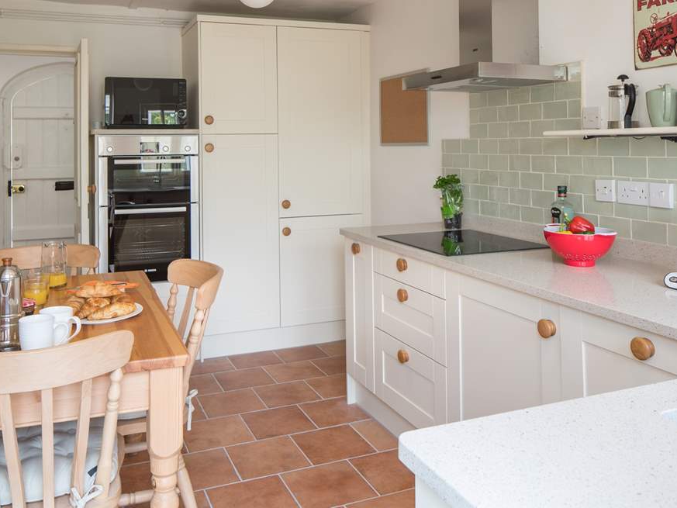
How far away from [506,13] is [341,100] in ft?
5.60

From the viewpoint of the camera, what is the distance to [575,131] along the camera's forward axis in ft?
8.28

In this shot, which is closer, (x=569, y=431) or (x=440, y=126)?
(x=569, y=431)

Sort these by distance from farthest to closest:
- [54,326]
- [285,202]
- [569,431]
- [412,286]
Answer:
[285,202] > [412,286] > [54,326] > [569,431]

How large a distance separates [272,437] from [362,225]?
1.95 metres

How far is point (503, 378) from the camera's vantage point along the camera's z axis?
2278 millimetres

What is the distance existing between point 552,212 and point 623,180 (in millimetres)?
379

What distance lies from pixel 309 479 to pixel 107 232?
210 centimetres

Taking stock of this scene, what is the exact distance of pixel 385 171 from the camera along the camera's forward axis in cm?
440

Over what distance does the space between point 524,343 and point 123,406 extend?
1.24 metres

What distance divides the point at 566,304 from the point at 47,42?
376 centimetres

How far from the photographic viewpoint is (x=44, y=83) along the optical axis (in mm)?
6543

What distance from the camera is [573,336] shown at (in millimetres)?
1937

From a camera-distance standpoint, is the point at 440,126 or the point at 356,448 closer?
the point at 356,448

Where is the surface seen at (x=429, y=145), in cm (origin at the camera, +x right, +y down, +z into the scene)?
(51, -62, 384)

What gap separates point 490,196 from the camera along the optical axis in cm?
335

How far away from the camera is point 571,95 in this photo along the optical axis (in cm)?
276

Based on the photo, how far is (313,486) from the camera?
2.62 meters

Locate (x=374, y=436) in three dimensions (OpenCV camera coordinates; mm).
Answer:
(163, 841, 3100)

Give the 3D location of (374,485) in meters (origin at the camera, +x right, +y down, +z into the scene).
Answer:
(0.14, 0.90, 2.62)

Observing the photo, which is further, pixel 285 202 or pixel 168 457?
pixel 285 202

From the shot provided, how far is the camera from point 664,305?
1779 millimetres

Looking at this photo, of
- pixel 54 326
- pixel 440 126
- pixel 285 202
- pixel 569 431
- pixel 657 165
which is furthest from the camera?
pixel 285 202
